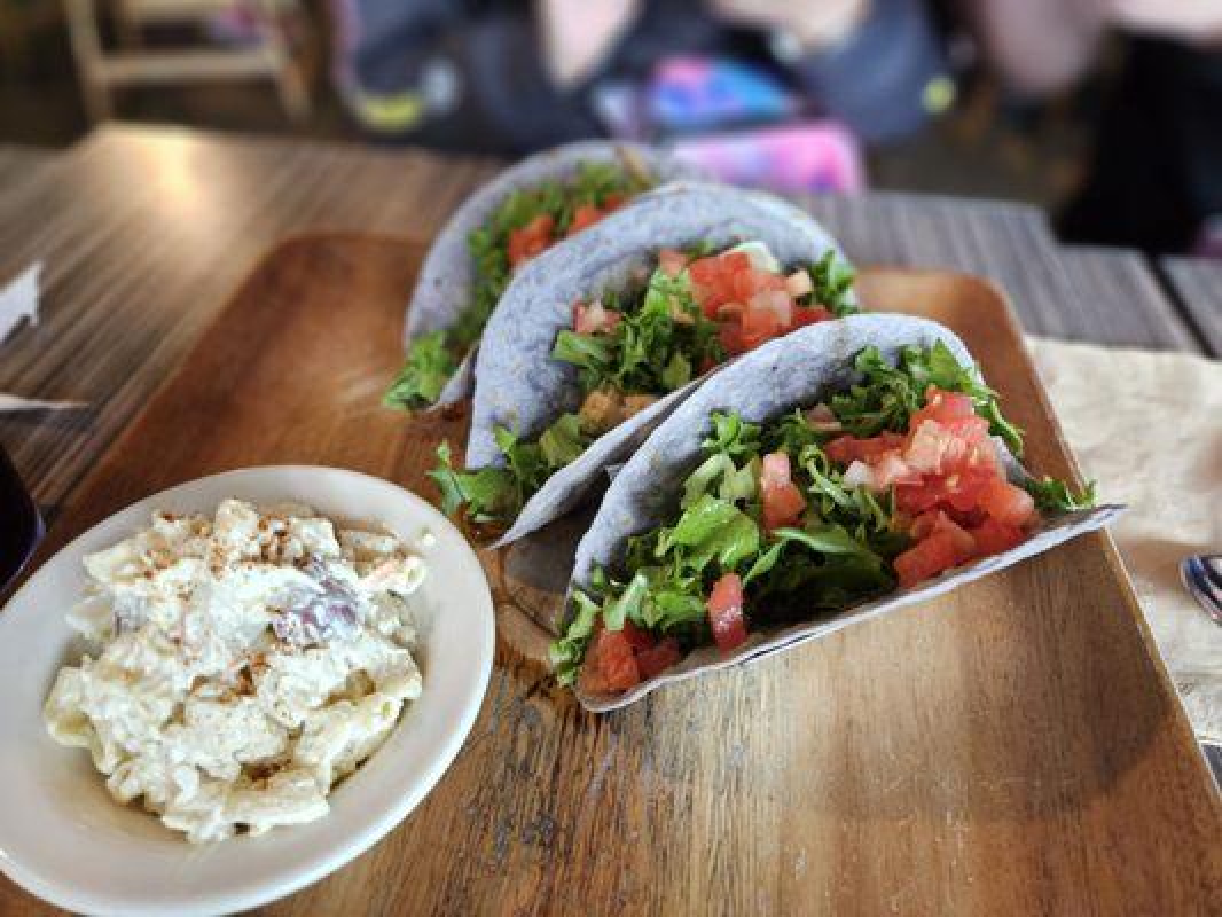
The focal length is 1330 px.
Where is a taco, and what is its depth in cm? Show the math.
Location: (801, 507)
Edge pixels: (553, 645), (1003, 416)
Apparent size = √((1003 - 553)² + (645 - 416)²) = 505 px
Actual size ≈ 12.9 cm
Distance from the camera = focal length · actual size / apparent size = 1330 · 12.9 / 505 = 34.0 cm
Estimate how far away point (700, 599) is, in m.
0.334
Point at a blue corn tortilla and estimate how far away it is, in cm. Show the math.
Location: (764, 402)
Edge pixels: (576, 553), (970, 361)
Apparent size = √((970 - 576)² + (553 - 361)²) = 438 px
Actual size ≈ 11.5 cm
Distance from the camera = focal length · actual size / apparent size = 1330 · 11.5 / 438 = 34.9 cm
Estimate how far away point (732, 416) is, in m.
0.347
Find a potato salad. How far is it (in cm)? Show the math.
Location: (237, 665)
Edge pixels: (63, 743), (420, 574)
Apparent size = √((420 - 63)² + (743 - 574)²) = 395 px
Actual size ≈ 9.4 cm
Distance from the camera = focal length · actual size / apparent size = 1330 · 9.4 / 395 = 31.7 cm
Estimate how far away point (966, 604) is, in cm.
36.3
